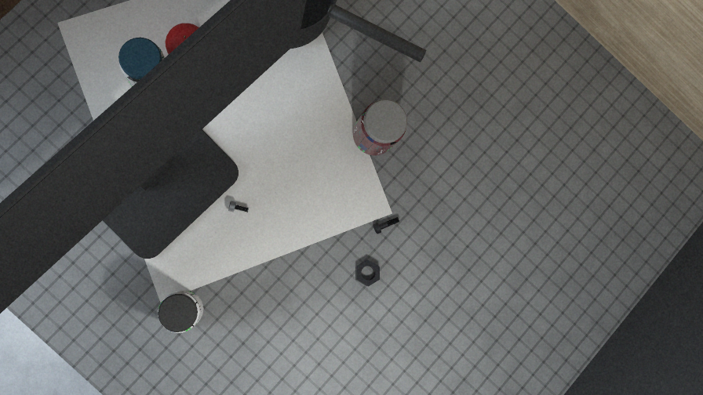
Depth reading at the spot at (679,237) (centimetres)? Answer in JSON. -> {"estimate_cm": 133.2}
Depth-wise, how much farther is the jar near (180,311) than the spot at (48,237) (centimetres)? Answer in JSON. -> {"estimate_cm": 16.9}
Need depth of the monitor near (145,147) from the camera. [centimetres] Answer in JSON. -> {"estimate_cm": 93.2}
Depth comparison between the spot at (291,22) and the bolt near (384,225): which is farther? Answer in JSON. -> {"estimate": "bolt near (384,225)"}
